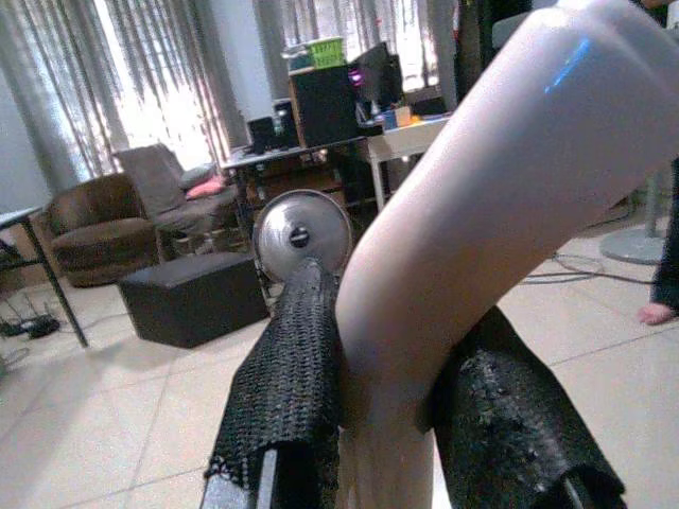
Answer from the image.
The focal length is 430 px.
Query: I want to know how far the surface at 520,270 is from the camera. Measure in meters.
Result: Depth: 0.065 m.
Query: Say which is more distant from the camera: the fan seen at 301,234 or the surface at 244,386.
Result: the fan seen at 301,234
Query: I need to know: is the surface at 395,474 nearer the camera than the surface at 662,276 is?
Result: yep
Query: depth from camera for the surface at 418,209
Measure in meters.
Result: I'd estimate 0.063 m.
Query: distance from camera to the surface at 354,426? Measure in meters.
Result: I'd estimate 0.073 m.
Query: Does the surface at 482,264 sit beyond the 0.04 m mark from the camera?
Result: yep
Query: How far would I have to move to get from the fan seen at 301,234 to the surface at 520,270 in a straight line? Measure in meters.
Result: Approximately 1.639 m.
